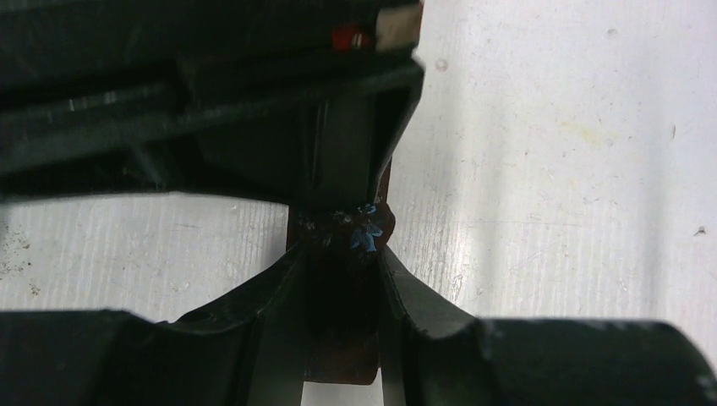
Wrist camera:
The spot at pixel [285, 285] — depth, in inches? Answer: Estimated at 4 inches.
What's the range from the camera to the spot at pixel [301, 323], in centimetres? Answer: It's roughly 11 centimetres from the lens.
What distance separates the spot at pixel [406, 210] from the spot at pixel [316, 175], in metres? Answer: It comes to 0.07 metres.
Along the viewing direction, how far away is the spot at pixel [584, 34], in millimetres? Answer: About 176 millimetres.
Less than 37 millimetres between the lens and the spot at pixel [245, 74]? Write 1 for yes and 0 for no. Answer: 0
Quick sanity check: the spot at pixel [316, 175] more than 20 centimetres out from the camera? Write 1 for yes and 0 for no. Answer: 0
